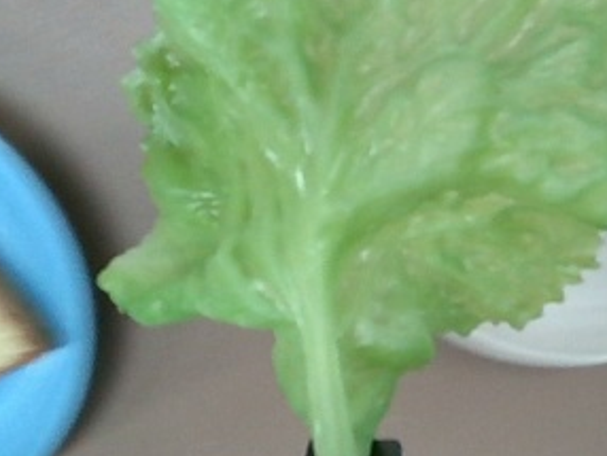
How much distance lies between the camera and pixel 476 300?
14.6 cm

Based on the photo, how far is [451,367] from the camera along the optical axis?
0.370 m

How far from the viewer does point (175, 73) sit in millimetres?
145

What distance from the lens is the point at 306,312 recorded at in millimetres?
142

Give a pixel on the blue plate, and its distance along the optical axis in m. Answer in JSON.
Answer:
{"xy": [26, 412], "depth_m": 0.365}

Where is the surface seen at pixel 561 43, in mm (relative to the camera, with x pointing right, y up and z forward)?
(43, 31, 132)

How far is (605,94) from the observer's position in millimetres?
133

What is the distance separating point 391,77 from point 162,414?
0.284m

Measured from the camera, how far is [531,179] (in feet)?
0.445

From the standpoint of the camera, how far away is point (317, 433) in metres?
0.141

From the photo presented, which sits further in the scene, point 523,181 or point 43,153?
point 43,153

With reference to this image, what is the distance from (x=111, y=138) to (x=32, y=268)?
62mm

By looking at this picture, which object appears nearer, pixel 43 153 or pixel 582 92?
pixel 582 92

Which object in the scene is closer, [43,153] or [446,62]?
[446,62]

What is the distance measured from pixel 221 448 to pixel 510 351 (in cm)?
14.1

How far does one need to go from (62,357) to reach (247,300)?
0.231 meters

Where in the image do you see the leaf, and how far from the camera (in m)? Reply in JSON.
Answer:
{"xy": [408, 104], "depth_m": 0.135}

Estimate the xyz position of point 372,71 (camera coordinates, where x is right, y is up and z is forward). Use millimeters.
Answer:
(12, 26, 135)

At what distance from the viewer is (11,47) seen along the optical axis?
0.346 m
